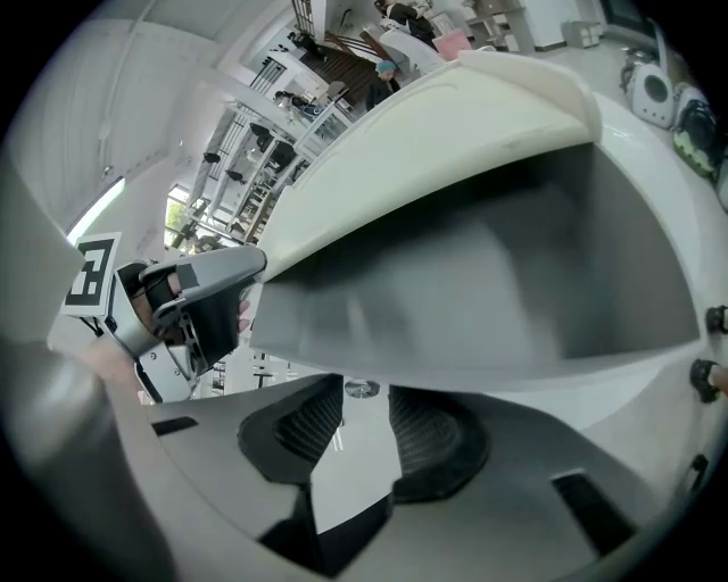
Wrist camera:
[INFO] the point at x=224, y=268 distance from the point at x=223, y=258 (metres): 0.008
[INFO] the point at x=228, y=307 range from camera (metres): 0.133
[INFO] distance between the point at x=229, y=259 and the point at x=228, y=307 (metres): 0.049
